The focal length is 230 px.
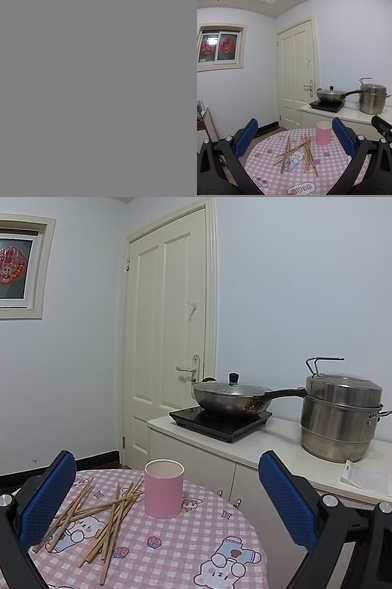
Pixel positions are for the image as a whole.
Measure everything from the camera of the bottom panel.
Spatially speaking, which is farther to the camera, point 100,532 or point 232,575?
point 100,532

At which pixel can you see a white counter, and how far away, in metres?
(279, 443), 0.720 metres

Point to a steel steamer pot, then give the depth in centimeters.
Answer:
(340,419), 54.6 centimeters

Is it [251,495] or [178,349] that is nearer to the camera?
[251,495]

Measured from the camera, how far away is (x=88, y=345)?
5.415 ft

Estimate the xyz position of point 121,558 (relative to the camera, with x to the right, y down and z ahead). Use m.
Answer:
(-0.116, 0.285, 0.302)

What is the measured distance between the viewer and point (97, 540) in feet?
1.060

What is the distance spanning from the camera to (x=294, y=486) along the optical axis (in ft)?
0.277

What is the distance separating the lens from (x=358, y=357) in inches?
29.88

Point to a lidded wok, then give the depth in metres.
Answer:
(228,398), 0.762 metres

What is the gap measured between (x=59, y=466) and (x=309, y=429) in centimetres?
69.6

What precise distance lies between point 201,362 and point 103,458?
128.9 cm

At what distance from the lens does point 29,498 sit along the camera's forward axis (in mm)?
62

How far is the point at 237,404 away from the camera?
0.764 meters

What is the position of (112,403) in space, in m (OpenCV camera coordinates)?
(-0.726, 0.093, 1.901)

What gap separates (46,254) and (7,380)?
39.61 inches

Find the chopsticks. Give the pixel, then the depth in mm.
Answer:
(115, 522), 385 mm

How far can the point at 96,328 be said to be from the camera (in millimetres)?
1674

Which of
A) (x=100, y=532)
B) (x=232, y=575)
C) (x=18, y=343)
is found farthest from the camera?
(x=18, y=343)

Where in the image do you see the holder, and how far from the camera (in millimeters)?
(164, 489), 412 millimeters

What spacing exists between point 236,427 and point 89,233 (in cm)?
190.3

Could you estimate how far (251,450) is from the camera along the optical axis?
65.8cm
